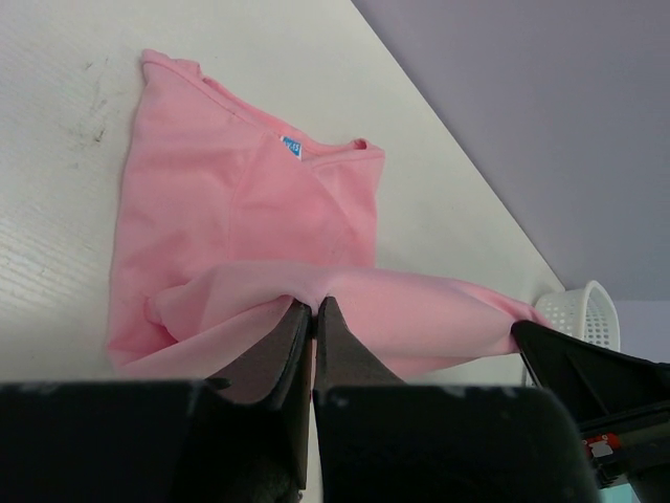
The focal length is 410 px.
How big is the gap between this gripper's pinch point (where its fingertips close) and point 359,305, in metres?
0.054

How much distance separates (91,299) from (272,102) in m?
0.206

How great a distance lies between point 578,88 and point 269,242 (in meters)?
0.369

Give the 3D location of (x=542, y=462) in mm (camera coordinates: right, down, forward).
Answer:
(15, 15, 29)

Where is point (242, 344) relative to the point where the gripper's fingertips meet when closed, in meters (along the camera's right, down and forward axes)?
(-0.031, 0.018, 0.013)

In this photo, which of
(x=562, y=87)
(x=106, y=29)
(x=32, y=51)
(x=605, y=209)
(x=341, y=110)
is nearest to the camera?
(x=32, y=51)

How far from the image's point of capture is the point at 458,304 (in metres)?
0.267

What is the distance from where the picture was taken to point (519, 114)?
1.615 ft

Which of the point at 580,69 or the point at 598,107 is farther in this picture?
the point at 598,107

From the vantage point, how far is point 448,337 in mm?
257

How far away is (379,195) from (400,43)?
18.0cm

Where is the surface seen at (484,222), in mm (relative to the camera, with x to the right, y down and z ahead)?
(219, -48, 595)

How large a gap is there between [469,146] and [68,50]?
0.475 m

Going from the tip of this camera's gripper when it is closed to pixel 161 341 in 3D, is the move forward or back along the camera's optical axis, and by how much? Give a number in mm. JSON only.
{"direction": "forward", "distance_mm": 111}

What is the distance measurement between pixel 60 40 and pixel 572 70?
0.449m

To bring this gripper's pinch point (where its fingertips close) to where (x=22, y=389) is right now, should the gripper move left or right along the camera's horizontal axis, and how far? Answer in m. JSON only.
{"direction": "left", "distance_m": 0.020}

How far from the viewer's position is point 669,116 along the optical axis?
0.428 metres

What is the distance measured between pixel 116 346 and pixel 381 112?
0.340 m

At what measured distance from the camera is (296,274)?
0.163 meters

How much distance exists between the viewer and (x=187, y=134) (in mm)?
284

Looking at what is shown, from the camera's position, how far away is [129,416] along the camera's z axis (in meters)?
0.032

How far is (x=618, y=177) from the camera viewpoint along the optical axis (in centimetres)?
52.4

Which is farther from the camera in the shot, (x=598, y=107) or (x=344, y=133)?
(x=598, y=107)

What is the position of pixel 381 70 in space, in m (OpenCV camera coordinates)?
(0.053, -0.202, 0.448)

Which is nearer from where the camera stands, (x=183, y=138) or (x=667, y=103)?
(x=183, y=138)

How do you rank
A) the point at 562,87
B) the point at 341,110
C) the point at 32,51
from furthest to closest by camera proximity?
the point at 562,87 → the point at 341,110 → the point at 32,51

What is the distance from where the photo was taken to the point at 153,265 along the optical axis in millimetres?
263
